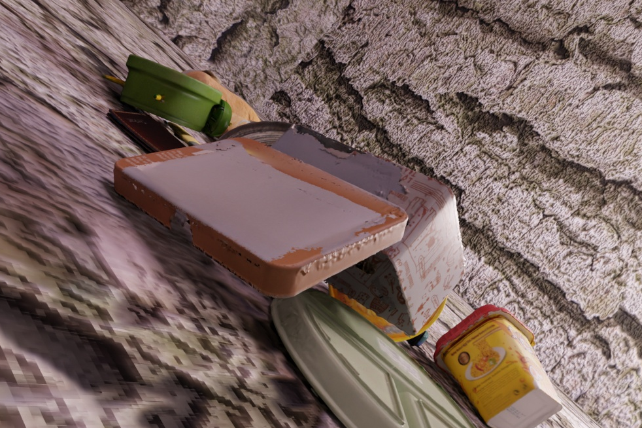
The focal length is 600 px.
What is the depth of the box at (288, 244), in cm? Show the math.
Endpoints: (117, 162), (447, 296)
True span ≈ 28.1 cm
Span in pixels = √((447 − 117)² + (296 − 162)²) = 356 px
Distance = focal length × true span / span in pixels = 600 × 28.1 / 356 = 47.4 cm
